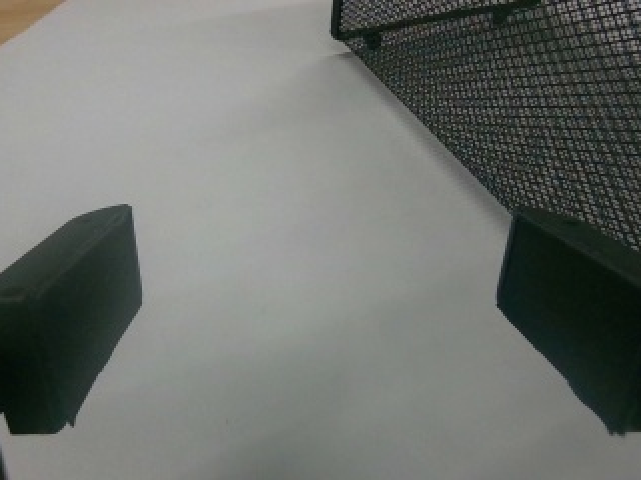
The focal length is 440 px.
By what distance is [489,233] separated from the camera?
0.656 feet

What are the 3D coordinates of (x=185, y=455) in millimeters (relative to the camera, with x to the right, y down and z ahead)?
(-41, 65, 129)

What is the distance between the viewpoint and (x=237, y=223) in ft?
0.634

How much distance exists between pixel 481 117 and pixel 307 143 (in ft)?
0.329

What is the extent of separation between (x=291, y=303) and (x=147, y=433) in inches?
2.61

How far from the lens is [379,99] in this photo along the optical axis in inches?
10.62

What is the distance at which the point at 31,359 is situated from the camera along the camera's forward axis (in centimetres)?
6.1

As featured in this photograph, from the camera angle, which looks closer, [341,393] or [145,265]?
[341,393]

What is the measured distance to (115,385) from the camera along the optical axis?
0.141m

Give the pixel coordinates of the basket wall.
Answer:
(559, 129)

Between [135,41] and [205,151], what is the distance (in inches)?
5.57

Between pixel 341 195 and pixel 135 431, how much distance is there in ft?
0.431

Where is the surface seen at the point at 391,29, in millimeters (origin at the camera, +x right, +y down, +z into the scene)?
(46, -140, 290)

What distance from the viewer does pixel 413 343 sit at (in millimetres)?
161

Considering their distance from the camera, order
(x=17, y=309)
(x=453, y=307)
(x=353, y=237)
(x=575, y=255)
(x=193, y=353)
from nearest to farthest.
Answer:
(x=17, y=309) < (x=575, y=255) < (x=193, y=353) < (x=453, y=307) < (x=353, y=237)

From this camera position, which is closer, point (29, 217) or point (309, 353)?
point (309, 353)

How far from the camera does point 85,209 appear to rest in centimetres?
19.2

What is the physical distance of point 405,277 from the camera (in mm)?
180
